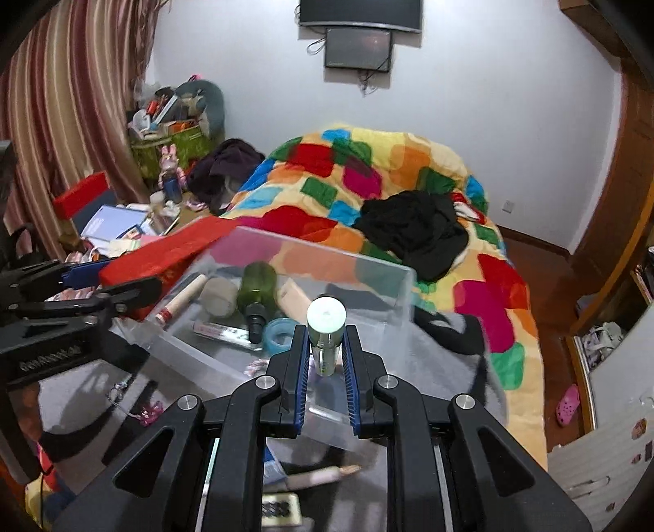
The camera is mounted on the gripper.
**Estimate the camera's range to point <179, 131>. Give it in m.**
1.286m

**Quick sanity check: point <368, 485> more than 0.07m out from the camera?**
Yes

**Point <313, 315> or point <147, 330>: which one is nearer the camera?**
Point <313, 315>

